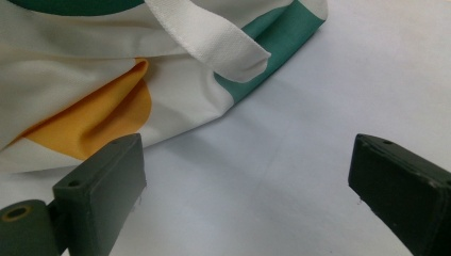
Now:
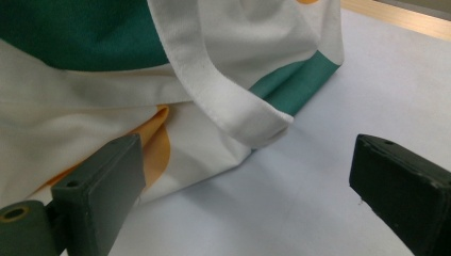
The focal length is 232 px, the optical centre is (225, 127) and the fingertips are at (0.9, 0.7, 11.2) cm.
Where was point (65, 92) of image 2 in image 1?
[33, 34]
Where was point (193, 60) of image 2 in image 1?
out of view
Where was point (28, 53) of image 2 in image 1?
out of view
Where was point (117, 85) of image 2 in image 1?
[90, 34]
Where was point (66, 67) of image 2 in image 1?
[31, 7]
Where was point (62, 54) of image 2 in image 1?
out of view
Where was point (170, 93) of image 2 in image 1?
[149, 46]
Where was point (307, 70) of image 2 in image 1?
[290, 23]
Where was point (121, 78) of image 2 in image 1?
[95, 26]
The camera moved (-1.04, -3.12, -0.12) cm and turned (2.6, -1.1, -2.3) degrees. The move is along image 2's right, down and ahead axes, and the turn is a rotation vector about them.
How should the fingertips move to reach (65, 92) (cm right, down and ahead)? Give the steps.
Match in image 1: (33, 34)
Lens distortion: small
Without the rotation = (33, 34) rotated by (-2.6, 1.1, 2.3) degrees = (47, 40)
Parallax in y = 40 - 92 = -52 px
Pixels from centre = 40 - 127 = -87 px
Depth = (focal length * move down - pixels from centre * move ahead) / parallax = (232 * (-3.12) - (-87) * (-0.12)) / (-52) = (-723.84 - 10.44) / (-52) = -734.28 / (-52) = 14.1 cm
Right of the camera = (x - centre x) * depth / focal length = (65 - 225) * 14.1 / 232 = -9.7 cm
Down from the camera = (y - centre y) * depth / focal length = (92 - 127) * 14.1 / 232 = -2.1 cm
From the fingertips = (right, down, depth) - fingertips = (-9.7, -2.1, 14.1) - (0.9, 0.7, 11.2) = (-10.6, -2.8, 2.9) cm
Between the fingers? no
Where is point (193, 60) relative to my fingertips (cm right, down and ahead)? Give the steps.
Match in image 1: out of view, so can't triangulate
Estimated depth ≈ 11.0 cm
Right of the camera = (x - centre x) * depth / focal length = (193 - 225) * 11.0 / 232 = -1.5 cm
Down from the camera = (y - centre y) * depth / focal length = (60 - 127) * 11.0 / 232 = -3.2 cm
From the fingertips = (right, down, depth) - fingertips = (-1.5, -3.2, 11.0) - (0.9, 0.7, 11.2) = (-2.4, -3.9, -0.2) cm
Between the fingers? no
